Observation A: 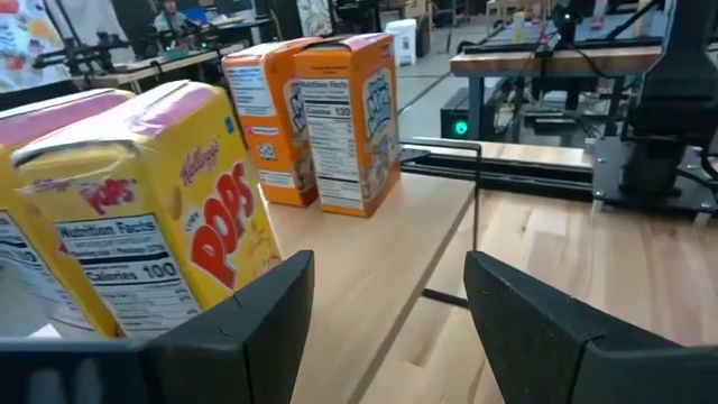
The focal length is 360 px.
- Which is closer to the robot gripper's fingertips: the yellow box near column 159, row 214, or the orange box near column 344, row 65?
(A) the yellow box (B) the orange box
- A
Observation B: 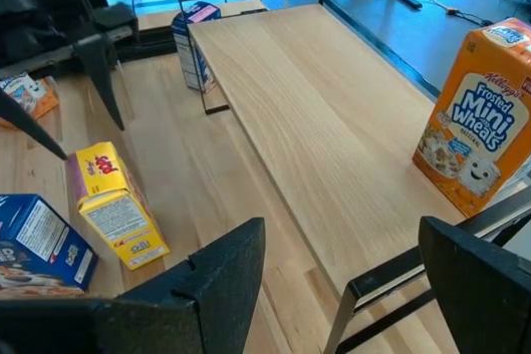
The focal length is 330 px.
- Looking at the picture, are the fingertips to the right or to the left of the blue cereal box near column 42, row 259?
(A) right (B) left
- A
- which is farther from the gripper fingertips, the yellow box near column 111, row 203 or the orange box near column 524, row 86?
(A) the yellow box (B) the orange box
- A
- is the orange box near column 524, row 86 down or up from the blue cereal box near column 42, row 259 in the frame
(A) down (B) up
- B
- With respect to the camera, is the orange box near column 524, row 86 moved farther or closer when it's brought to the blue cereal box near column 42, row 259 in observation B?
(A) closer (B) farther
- B
